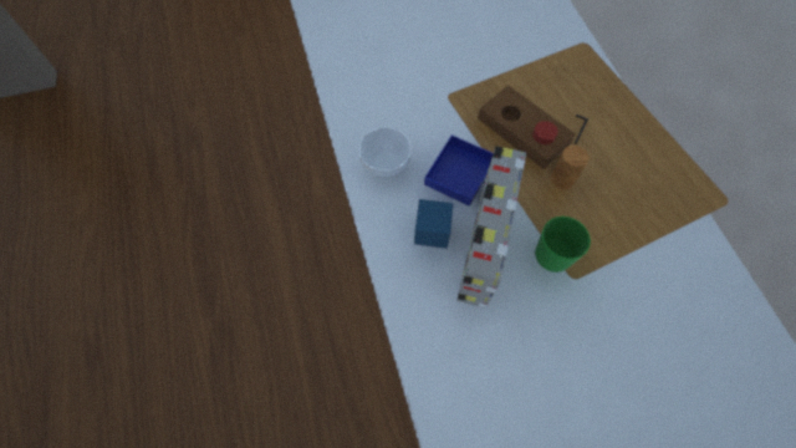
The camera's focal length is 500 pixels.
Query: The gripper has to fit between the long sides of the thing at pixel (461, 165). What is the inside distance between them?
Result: 0.078 m
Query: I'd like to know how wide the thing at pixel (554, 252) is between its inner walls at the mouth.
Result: 0.063 m
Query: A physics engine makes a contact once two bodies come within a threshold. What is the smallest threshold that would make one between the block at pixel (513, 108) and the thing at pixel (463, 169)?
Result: 0.048 m
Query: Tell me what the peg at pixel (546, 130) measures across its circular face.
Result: 0.037 m
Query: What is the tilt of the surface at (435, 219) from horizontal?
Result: 0 deg
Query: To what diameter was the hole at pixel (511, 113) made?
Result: 0.033 m
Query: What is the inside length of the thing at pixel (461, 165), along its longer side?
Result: 0.091 m
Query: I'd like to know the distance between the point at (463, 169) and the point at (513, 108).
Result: 0.143 m
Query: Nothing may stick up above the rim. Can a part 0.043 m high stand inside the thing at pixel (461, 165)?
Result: no
